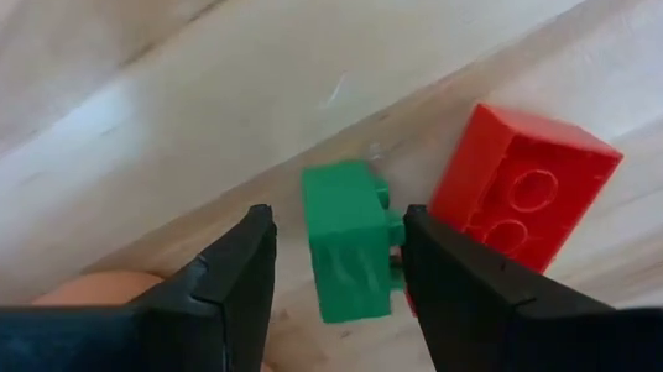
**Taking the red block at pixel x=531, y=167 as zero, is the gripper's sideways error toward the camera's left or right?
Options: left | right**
left

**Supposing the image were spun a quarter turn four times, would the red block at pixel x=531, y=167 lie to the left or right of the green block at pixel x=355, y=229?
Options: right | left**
right

